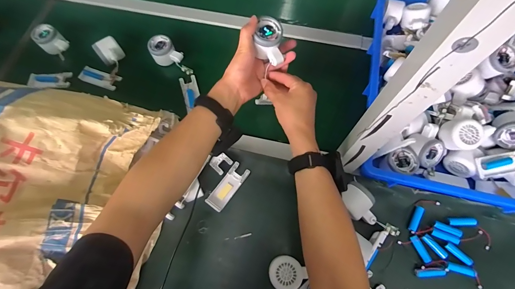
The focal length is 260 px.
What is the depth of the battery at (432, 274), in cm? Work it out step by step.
Opposite edges: (415, 274), (446, 272)
Actual size ≈ 5.7 cm
Size in pixels = √((446 − 415)² + (274 − 272)²) = 31 px
Distance = focal length × actual size ÷ size in pixels = 260 × 5.7 ÷ 31 = 47.8 cm
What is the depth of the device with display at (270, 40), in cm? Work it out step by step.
Opposite edges: (269, 16), (271, 65)
Actual size ≈ 8.9 cm
Size in pixels = √((271 − 269)² + (65 − 16)²) = 49 px
Distance = focal length × actual size ÷ size in pixels = 260 × 8.9 ÷ 49 = 47.2 cm
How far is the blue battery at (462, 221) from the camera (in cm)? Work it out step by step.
Opposite edges: (448, 222), (477, 222)
Actual size ≈ 5.6 cm
Size in pixels = 477 − 448 = 29 px
Distance = focal length × actual size ÷ size in pixels = 260 × 5.6 ÷ 29 = 50.2 cm
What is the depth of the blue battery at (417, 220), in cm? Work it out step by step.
Opposite edges: (421, 206), (411, 231)
Actual size ≈ 5.3 cm
Size in pixels = √((421 − 411)² + (231 − 206)²) = 27 px
Distance = focal length × actual size ÷ size in pixels = 260 × 5.3 ÷ 27 = 51.0 cm
